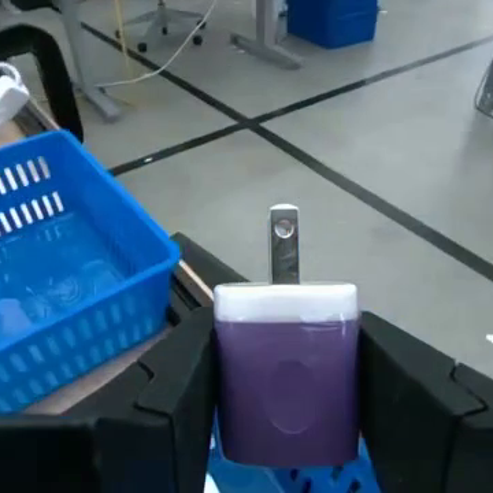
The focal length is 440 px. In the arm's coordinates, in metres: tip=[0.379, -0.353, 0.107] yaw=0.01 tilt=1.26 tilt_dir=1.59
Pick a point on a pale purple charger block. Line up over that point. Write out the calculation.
Pale purple charger block: pixel (285, 367)
Where the gripper would land: (278, 323)
Gap right in the image ~ -0.001 m
Gap up in the image ~ -0.024 m
Image right, in the arm's axes = (cos(yaw), sin(yaw)) = (cos(0.01), sin(0.01)) = (1.000, 0.010)
Image up, in the arm's axes = (-sin(yaw), cos(yaw)) = (-0.010, 1.000)
Move = gap right * image right + gap up * image up = -0.001 * (1.000, 0.010) + (-0.024) * (-0.010, 1.000) = (-0.001, -0.024) m
Goal = tip + move = (0.379, -0.353) + (-0.001, -0.024) = (0.378, -0.377) m
Distance to move = sqrt((-0.001)**2 + (-0.024)**2) = 0.024 m
Lined up already (within 0.02 m)? 0.024 >= 0.02, so no
